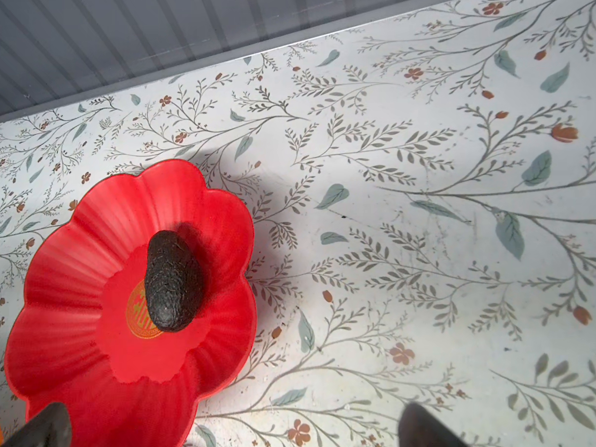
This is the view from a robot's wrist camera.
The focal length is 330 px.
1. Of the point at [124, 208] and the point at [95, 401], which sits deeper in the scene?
My answer is the point at [124, 208].
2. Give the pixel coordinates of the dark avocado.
[172, 281]
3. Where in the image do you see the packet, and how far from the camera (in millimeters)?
There isn't a packet in this view.
